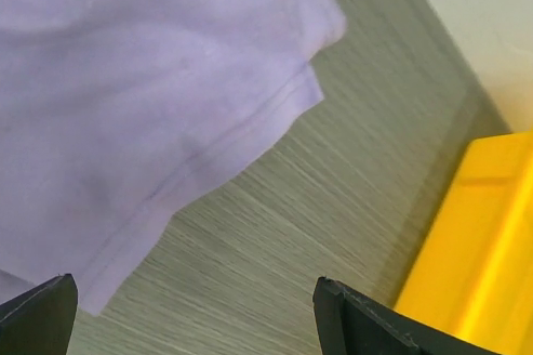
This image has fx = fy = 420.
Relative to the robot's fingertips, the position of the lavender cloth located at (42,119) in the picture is higher.
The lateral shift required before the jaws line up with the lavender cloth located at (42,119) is 7.0 centimetres to the left.
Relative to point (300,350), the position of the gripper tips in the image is higher.
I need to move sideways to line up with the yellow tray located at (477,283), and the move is 18.3 centimetres to the right.
